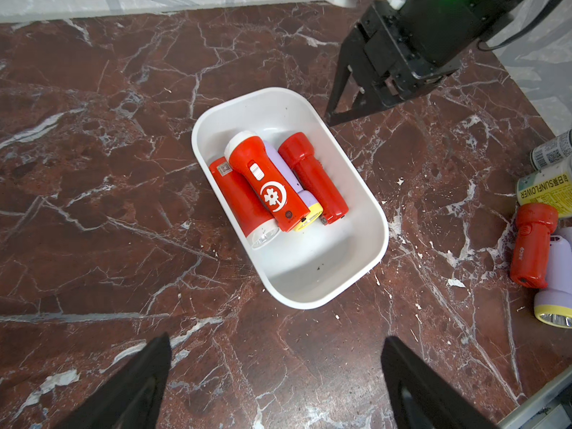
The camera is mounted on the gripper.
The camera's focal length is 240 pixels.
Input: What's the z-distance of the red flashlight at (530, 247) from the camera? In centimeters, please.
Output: Approximately 35.8 cm
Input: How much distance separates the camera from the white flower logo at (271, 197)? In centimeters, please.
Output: Approximately 27.2 cm
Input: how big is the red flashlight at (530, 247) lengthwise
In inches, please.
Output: Approximately 5.0 in
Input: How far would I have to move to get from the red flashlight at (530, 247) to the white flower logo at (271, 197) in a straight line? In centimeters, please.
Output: Approximately 39.5 cm
